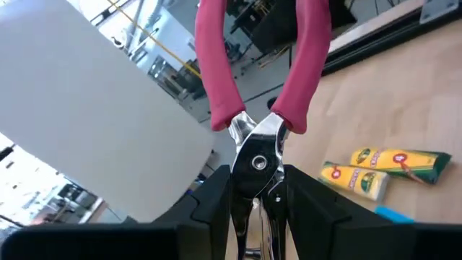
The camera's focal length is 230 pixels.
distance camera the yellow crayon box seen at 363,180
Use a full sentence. The range from the camera to the yellow crayon box seen at 363,180 is 29 cm.
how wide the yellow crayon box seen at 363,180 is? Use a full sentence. The real width of the yellow crayon box seen at 363,180 is roughly 3 cm.
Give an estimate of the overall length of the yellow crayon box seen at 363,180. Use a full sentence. The actual length of the yellow crayon box seen at 363,180 is close to 9 cm.
